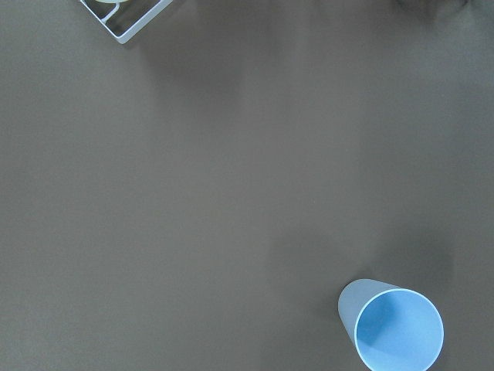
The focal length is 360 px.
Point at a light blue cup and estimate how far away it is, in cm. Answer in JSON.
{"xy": [394, 325], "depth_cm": 36.1}
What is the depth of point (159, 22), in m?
0.38
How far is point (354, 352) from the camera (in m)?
0.38
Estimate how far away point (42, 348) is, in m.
0.36
